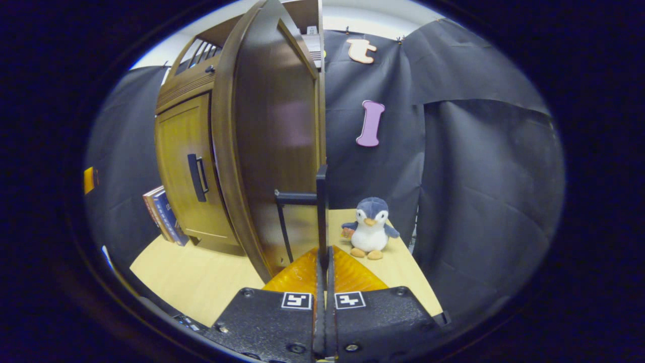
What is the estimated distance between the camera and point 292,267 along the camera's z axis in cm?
10.3

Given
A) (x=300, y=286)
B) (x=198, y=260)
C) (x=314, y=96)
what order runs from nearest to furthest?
(x=300, y=286) < (x=314, y=96) < (x=198, y=260)

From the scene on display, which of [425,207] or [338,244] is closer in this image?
[338,244]

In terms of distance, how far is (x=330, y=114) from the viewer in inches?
31.25

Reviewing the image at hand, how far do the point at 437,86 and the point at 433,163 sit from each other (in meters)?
0.499

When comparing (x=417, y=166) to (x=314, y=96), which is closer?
(x=314, y=96)

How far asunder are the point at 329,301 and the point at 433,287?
0.966 m

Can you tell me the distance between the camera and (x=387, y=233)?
0.466 metres

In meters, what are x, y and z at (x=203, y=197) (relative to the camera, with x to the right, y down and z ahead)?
(-0.314, 0.036, 0.332)

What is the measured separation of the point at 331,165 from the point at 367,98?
1.656ft

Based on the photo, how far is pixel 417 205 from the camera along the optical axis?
3.111ft

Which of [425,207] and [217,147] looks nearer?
[217,147]

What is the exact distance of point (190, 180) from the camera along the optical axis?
33.7 centimetres

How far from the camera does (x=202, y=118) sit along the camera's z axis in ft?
0.924

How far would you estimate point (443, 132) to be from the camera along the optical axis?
0.602m

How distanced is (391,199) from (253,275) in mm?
903

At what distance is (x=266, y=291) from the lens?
0.063m

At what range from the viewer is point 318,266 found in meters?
0.105

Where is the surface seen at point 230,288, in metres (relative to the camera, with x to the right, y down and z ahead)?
(-0.280, 0.349, 0.319)

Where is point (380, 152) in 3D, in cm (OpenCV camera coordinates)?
(32.9, -21.9, 88.4)

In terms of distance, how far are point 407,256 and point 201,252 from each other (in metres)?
0.783

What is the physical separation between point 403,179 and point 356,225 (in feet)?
1.978

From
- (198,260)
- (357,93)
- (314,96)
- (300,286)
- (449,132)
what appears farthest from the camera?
(357,93)
